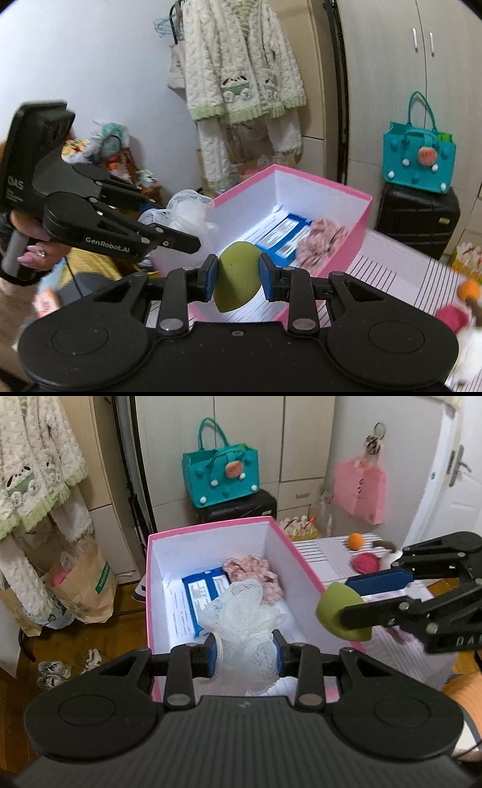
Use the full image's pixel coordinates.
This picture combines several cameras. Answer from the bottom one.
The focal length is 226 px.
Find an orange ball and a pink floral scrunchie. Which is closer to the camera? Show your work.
Orange ball: pixel (355, 541), depth ~ 47.6 cm
Pink floral scrunchie: pixel (250, 570), depth ~ 38.2 cm
Depths: 38.2 < 47.6
Answer: pink floral scrunchie
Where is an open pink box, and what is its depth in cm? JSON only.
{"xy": [211, 530], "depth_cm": 35.4}
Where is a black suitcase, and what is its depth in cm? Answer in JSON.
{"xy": [238, 509], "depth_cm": 89.4}
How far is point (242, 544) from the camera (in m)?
0.388
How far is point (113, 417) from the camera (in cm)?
76.5
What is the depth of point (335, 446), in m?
1.067
